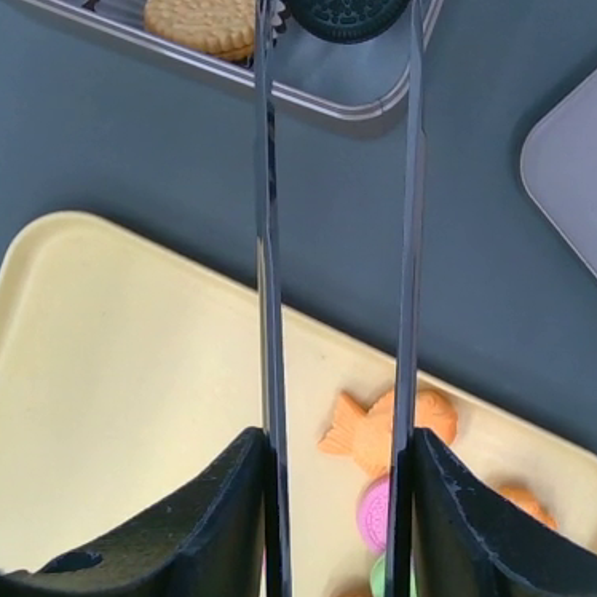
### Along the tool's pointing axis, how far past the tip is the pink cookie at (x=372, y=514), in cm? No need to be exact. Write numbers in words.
five centimetres

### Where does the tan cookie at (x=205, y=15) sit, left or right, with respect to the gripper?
left

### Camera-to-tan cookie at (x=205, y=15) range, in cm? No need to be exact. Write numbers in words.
twenty-four centimetres

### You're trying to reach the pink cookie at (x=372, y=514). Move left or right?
right

